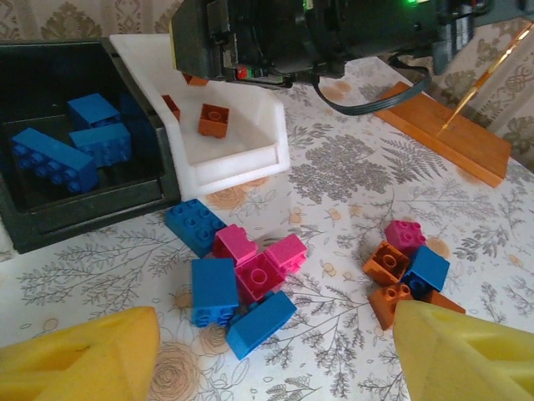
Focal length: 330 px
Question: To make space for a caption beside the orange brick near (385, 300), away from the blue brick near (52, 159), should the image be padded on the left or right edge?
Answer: right

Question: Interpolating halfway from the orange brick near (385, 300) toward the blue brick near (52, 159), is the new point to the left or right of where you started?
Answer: left

